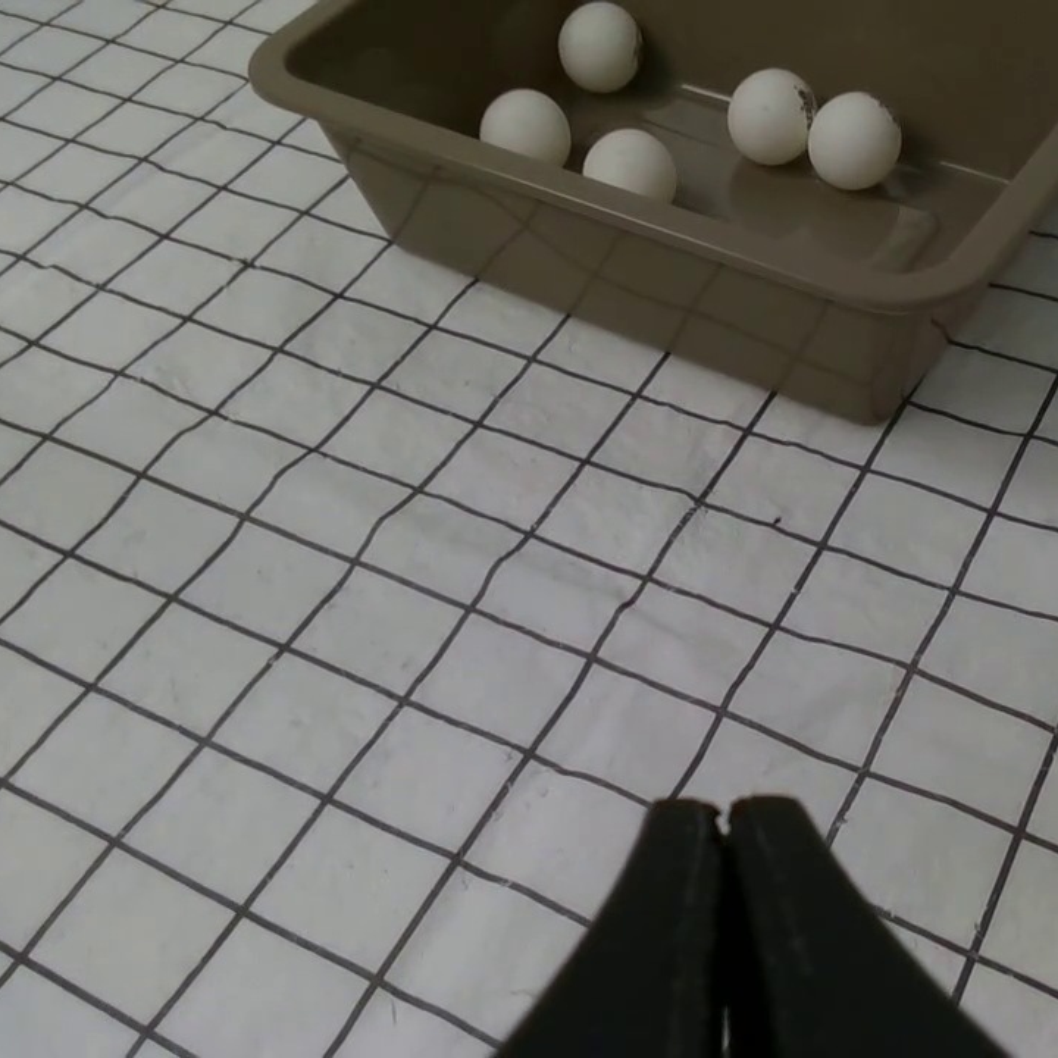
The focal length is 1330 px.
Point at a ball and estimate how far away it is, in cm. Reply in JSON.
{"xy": [855, 141], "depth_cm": 58.2}
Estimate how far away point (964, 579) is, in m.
0.460
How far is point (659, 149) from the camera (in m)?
0.571
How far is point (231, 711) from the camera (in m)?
0.442
